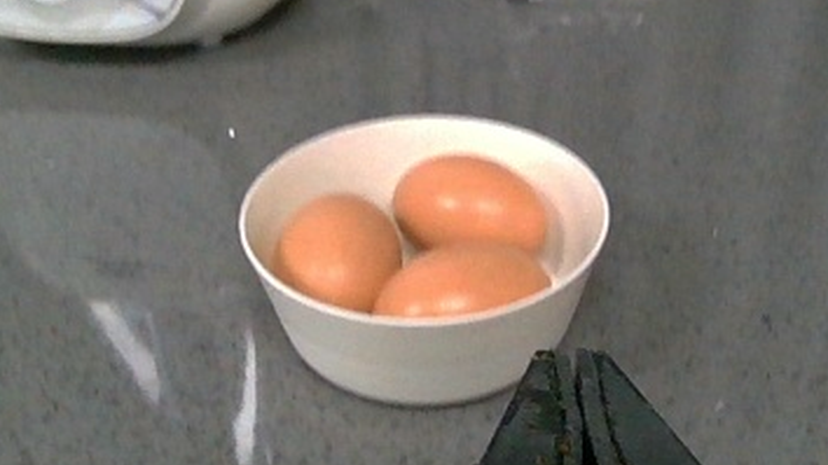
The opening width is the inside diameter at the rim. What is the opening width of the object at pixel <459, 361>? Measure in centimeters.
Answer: around 11.0 centimeters
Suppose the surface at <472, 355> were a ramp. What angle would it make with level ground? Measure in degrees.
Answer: around 76 degrees
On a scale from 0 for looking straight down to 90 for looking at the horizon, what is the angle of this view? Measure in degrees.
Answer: around 55 degrees
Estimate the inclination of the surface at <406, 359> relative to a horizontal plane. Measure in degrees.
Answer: around 75 degrees
